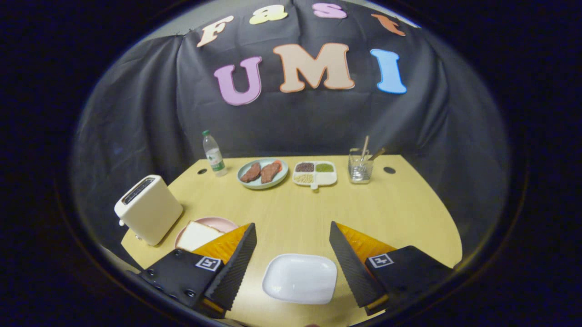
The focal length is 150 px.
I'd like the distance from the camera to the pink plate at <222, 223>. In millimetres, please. 356 mm
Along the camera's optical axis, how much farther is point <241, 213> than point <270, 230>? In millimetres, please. 57 mm
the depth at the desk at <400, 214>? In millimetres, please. 341 mm
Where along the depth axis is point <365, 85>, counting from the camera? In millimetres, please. 519 mm
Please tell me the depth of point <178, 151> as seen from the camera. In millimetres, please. 742 mm
